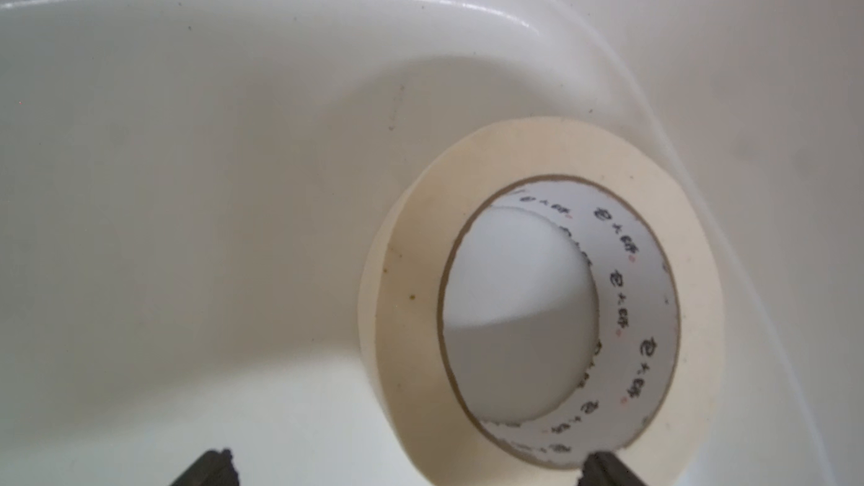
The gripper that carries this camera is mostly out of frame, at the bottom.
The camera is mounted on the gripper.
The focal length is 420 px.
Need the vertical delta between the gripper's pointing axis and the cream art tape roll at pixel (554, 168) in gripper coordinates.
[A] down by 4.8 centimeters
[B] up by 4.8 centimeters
[B]
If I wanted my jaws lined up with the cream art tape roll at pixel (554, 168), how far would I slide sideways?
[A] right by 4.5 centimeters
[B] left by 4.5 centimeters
[A]
